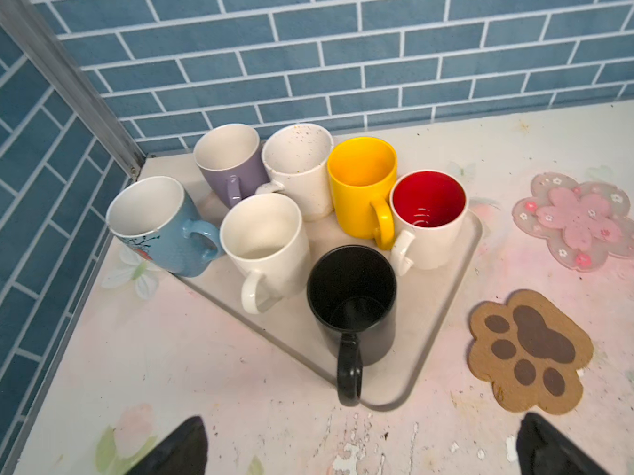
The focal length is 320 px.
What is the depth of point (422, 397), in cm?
31.8
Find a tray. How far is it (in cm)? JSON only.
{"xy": [426, 288], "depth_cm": 37.9}
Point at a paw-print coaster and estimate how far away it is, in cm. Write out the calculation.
Pixel: (530, 351)
Opposite edges: (471, 347), (591, 355)
Span in pixels = √((591 - 471)² + (355 - 347)²) = 120 px
Real span ≈ 12.1 cm
Distance from the camera = focal length × real span / span in pixels = 320 × 12.1 / 120 = 32.3 cm
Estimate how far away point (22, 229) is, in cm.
40.4
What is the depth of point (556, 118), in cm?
54.0
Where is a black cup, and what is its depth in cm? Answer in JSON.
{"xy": [351, 288], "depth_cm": 35.6}
